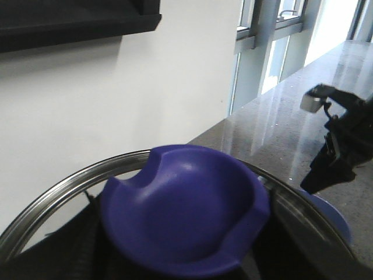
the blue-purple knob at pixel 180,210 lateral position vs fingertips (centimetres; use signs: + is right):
-0.2
